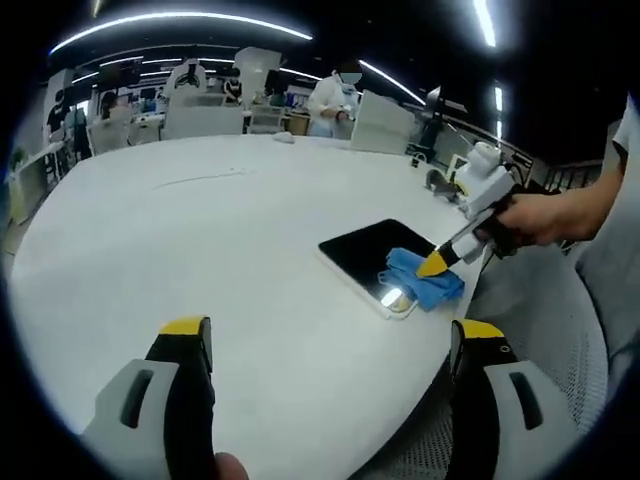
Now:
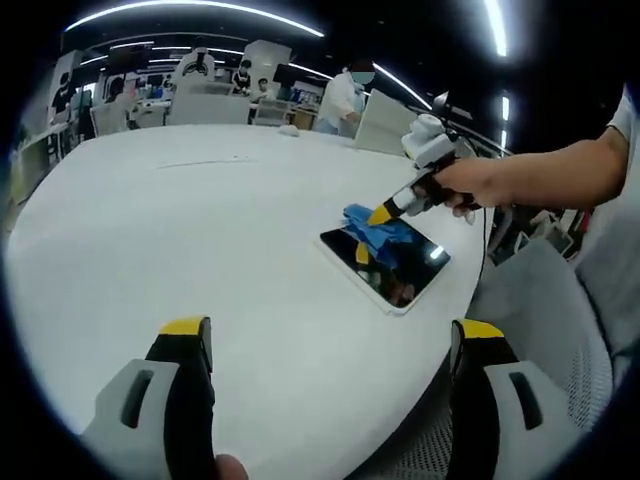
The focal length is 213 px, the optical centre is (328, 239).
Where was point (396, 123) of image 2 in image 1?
[392, 122]
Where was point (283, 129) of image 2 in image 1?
[278, 136]
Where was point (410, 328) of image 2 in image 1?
[410, 332]
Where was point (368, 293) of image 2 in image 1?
[368, 300]
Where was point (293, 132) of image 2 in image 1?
[288, 139]
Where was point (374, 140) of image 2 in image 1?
[370, 141]
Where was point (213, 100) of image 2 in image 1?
[207, 112]
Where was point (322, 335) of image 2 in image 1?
[324, 344]
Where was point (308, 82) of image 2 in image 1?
[299, 85]
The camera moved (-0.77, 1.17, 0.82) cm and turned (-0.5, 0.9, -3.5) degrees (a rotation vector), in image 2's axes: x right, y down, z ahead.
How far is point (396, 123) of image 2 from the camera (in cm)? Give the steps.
Match in image 1: (392, 122)
Lens distortion: too large to triangulate
Depth ~ 123.5 cm
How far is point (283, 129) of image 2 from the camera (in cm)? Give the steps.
Match in image 1: (278, 136)
Lens distortion: too large to triangulate
Depth ~ 97.0 cm
